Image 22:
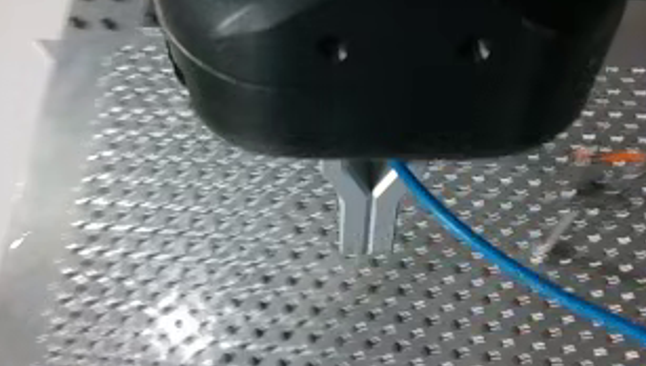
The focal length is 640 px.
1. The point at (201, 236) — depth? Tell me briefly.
About 48.9 centimeters.
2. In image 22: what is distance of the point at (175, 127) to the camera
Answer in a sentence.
The depth is 52.8 centimeters.
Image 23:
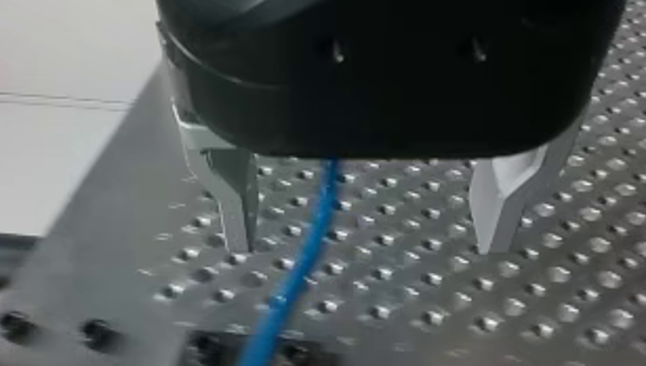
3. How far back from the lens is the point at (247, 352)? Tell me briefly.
About 22.2 centimeters.
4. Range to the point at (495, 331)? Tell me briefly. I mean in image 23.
Estimated at 23.6 centimeters.
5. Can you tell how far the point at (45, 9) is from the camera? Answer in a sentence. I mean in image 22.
The depth is 60.9 centimeters.
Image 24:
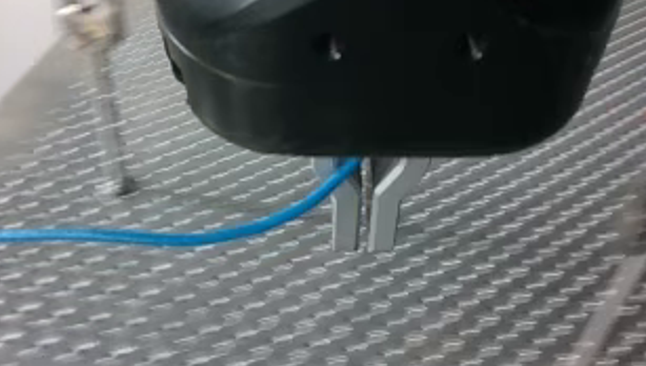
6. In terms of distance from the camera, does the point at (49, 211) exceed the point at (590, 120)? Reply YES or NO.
NO.
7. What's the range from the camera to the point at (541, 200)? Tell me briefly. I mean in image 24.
Looks like 44.0 centimeters.
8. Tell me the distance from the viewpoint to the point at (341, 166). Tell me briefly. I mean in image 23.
Roughly 31.1 centimeters from the viewpoint.
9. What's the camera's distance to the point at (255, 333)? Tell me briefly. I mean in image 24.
Estimated at 34.2 centimeters.
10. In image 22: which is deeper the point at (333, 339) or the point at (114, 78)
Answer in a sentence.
That's the point at (114, 78).
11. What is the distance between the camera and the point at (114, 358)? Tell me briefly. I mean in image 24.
About 32.6 centimeters from the camera.
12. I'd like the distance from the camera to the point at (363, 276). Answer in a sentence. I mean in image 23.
The depth is 25.6 centimeters.
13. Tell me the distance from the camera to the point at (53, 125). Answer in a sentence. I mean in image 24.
I'd say 48.4 centimeters.
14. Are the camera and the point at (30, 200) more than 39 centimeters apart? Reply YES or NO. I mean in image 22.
YES.
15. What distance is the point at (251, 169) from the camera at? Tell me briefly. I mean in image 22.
Looks like 50.7 centimeters.
